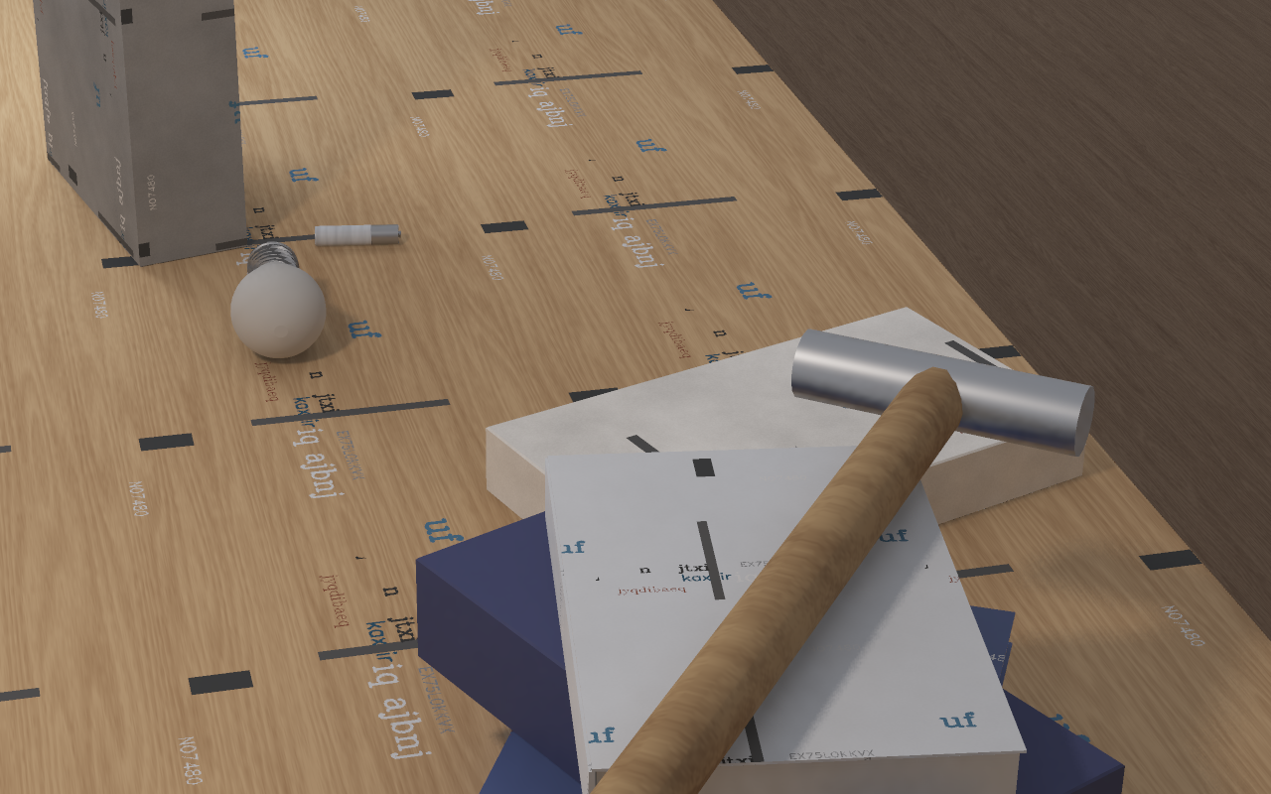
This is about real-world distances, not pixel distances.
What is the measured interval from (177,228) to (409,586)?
34.9cm

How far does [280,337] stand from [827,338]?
1.154ft

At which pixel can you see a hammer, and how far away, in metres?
(838, 532), 0.877 metres

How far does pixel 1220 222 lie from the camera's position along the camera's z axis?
3756 mm

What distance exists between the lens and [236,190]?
1.38 m

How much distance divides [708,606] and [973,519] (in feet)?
0.99

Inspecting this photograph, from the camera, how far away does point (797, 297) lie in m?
1.35

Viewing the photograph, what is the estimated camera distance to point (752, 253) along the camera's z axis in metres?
1.40

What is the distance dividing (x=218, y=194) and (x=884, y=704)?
649mm

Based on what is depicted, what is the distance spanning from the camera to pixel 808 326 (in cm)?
132.2

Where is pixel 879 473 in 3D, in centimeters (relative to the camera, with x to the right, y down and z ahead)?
(8.4, 2.6, 91.3)

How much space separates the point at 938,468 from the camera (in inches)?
44.64

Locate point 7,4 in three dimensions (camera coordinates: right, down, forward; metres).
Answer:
(-0.409, -0.256, 1.726)

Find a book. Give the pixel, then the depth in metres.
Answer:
(849, 685), 0.840 metres

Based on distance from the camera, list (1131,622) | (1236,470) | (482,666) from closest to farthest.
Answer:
1. (482,666)
2. (1131,622)
3. (1236,470)

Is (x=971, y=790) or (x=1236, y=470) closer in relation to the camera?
(x=971, y=790)

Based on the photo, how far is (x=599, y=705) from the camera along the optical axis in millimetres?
828

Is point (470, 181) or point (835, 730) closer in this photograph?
point (835, 730)

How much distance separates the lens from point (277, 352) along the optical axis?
4.148ft
